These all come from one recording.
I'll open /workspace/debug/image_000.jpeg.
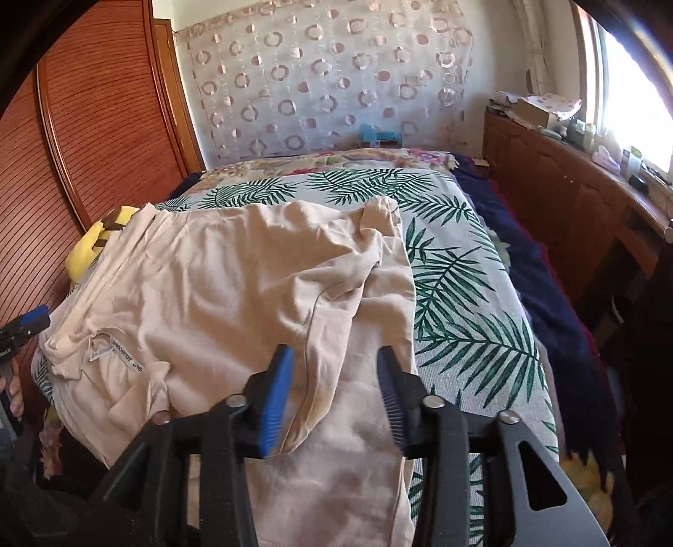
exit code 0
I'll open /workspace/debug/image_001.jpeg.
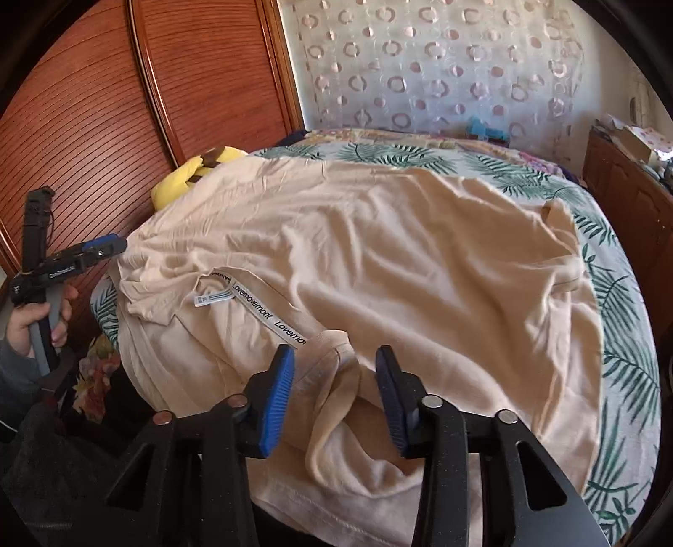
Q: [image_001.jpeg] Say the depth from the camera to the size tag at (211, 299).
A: 7 inches
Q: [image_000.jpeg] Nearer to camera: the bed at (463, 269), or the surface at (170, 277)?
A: The bed at (463, 269)
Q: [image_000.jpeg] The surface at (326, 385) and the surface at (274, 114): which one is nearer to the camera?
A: The surface at (326, 385)
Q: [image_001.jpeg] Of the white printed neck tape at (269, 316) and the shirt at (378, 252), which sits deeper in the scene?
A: The shirt
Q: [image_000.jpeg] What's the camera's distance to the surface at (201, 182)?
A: 44 inches
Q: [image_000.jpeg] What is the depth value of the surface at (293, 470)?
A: 5 inches
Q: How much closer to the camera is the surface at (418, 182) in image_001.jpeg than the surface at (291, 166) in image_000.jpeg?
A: 38 inches
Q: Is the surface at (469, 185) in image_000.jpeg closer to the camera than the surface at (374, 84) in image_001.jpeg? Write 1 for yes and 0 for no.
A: 1
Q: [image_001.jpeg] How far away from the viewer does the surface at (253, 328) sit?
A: 6 inches
